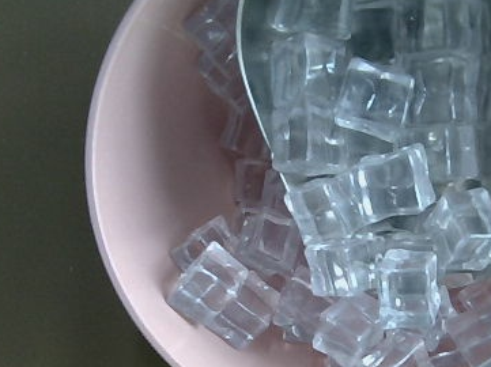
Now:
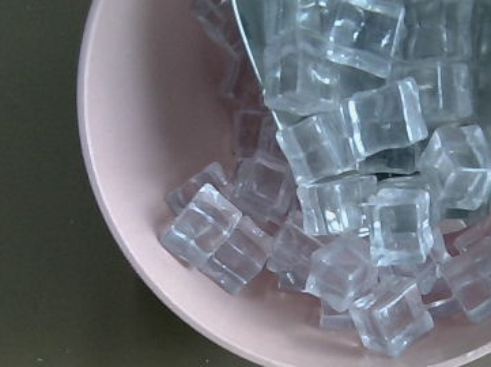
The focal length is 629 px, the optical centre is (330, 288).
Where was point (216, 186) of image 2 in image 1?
[221, 242]
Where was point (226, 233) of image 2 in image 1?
[233, 292]
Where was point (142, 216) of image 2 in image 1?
[147, 273]
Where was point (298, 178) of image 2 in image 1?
[306, 239]
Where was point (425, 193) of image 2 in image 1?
[432, 256]
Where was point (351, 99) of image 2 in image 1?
[360, 168]
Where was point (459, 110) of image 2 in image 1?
[465, 171]
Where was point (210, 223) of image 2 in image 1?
[216, 282]
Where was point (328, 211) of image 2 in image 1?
[335, 268]
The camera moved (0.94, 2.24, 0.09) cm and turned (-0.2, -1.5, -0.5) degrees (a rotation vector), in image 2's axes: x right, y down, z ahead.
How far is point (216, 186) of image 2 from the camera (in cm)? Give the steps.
Same point in image 1: (221, 242)
Lens distortion: small
Without the rotation = (221, 242) rotated by (0.2, 1.5, 0.5) degrees = (238, 239)
Shift in y = 239 - 186 = 53 px
Pixels from centre = 239 - 288 = -49 px
Depth = (focal length * move down - pixels from centre * move ahead) / shift = (629 * 2.24 - (-49) * 0.09) / 53 = (1408.96 - (-4.41)) / 53 = 1413.37 / 53 = 26.7 cm
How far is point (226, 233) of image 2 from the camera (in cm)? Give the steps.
Same point in image 1: (233, 292)
Lens distortion: small
Without the rotation = (233, 292) rotated by (0.2, 1.5, 0.5) degrees = (250, 289)
Shift in y = 289 - 233 = 56 px
Pixels from centre = 289 - 288 = 1 px
Depth = (focal length * move down - pixels from centre * move ahead) / shift = (629 * 2.24 - 1 * 0.09) / 56 = (1408.96 - 0.09) / 56 = 1408.87 / 56 = 25.2 cm
